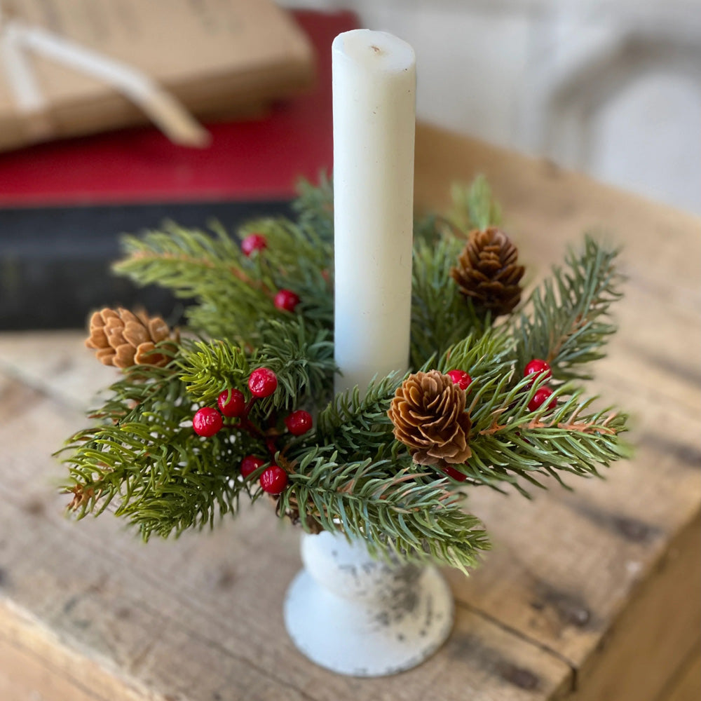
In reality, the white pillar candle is 2.1 cm wide.
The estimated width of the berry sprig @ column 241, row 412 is 3.1 cm.
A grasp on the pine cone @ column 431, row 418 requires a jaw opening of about 2.4 cm.
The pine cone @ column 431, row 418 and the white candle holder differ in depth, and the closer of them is the pine cone.
